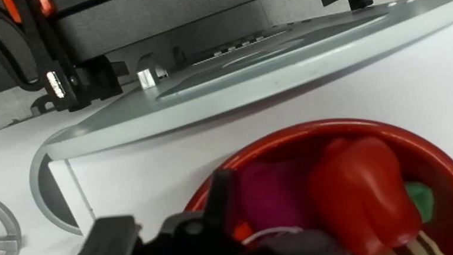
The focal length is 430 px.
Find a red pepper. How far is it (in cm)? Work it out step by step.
Location: (362, 191)
Edge pixels: (338, 140), (383, 251)
Size in pixels = sqrt((383 - 338)**2 + (251 - 140)**2) = 120 px
Actual size ~ 5.0 cm
Distance = focal length * actual size / size in pixels = 430 * 5.0 / 120 = 17.9 cm
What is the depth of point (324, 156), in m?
0.187
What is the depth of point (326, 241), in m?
0.188
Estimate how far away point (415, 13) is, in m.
0.208
